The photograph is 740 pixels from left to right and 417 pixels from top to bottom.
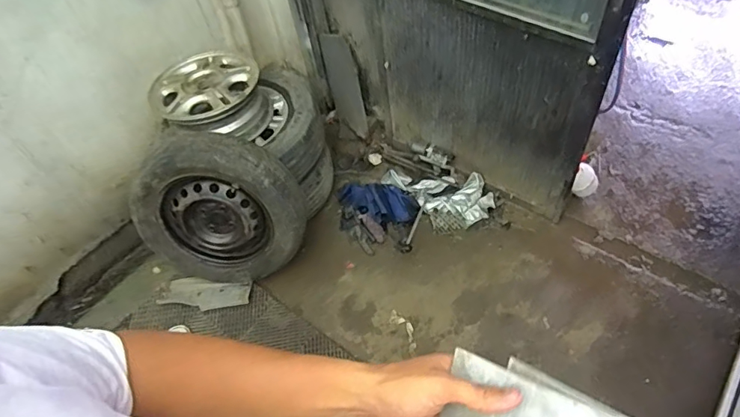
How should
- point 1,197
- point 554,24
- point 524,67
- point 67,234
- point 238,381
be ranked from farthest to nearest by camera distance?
point 67,234
point 1,197
point 524,67
point 554,24
point 238,381

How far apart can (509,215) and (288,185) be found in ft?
2.825

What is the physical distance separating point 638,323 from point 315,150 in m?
1.292

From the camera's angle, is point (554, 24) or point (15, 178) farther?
point (15, 178)

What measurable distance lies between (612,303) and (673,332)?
20.7 cm

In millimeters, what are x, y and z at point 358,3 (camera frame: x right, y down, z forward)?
(-38, -738, 1780)

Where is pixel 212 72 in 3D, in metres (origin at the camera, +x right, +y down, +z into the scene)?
(-0.544, -0.473, 1.760)

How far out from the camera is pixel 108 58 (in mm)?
1680

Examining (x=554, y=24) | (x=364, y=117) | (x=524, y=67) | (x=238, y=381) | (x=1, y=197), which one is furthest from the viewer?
(x=364, y=117)

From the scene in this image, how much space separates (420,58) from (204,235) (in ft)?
3.168

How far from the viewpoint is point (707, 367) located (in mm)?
1438

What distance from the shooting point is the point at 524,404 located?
1.247ft

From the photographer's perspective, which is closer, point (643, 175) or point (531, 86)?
point (531, 86)

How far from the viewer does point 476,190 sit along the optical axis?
6.222 ft

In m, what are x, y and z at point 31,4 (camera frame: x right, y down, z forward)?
(-0.944, -0.571, 1.469)

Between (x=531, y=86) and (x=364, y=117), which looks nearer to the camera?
(x=531, y=86)

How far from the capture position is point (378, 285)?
1.769m

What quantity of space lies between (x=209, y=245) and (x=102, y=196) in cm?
49.5

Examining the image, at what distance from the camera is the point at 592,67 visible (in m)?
1.283

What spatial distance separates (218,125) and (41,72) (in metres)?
0.513

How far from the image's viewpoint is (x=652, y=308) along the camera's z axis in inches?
62.24

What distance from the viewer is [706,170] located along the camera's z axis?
6.145ft

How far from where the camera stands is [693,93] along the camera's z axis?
2129 millimetres
